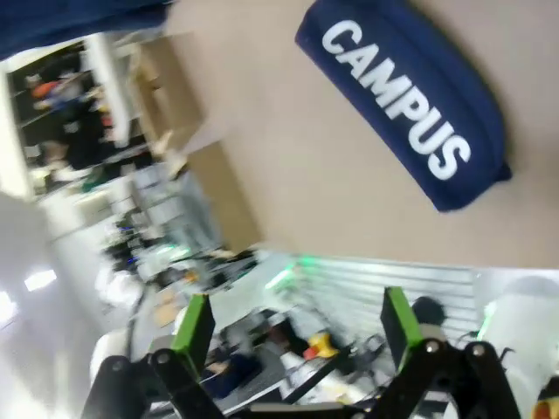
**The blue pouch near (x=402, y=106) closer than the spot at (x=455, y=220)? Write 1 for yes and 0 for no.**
1

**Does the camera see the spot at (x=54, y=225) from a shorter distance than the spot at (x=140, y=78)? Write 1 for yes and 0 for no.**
0

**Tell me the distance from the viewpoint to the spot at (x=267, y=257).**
Close to 1056 mm.

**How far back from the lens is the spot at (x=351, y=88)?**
Close to 231 mm.

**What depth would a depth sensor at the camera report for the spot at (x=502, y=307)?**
It's about 373 mm away.

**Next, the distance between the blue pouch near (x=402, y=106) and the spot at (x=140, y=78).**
780 mm

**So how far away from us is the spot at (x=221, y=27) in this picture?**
The spot at (x=221, y=27) sits about 463 mm away.

